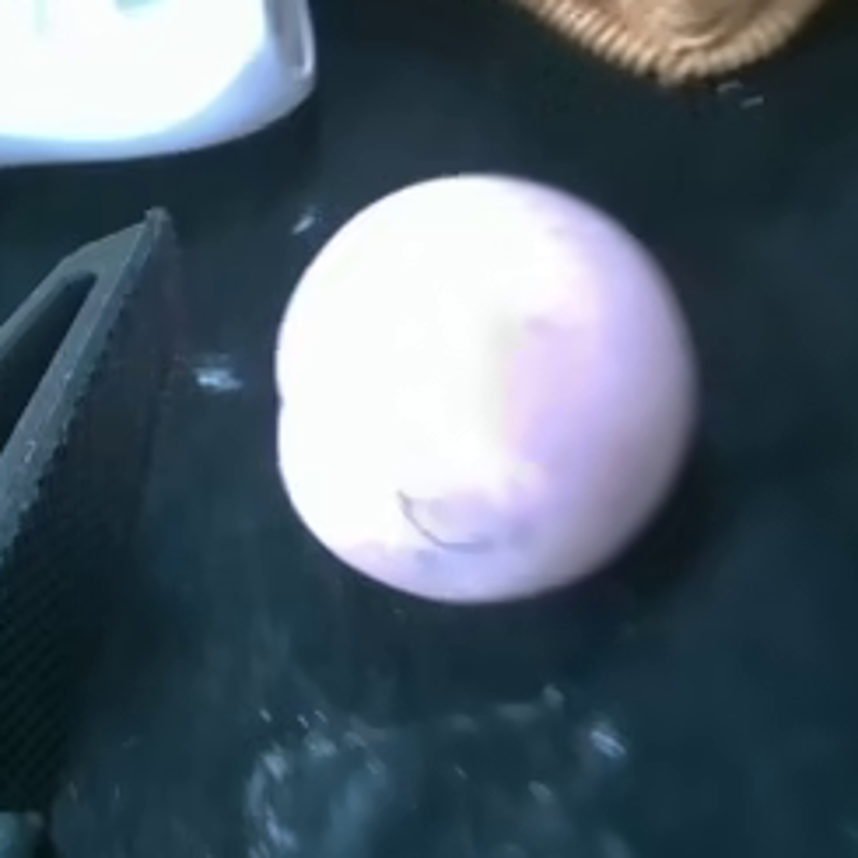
Question: Is the breadth of the bun @ x=485, y=390 smaller than 4 centimeters?
(a) Yes (b) No
Answer: (b) No

Question: What's the distance to the bun @ x=485, y=390 from the camera position?
(a) 45.6 centimeters (b) 26.6 centimeters (c) 15.6 centimeters
Answer: (c) 15.6 centimeters

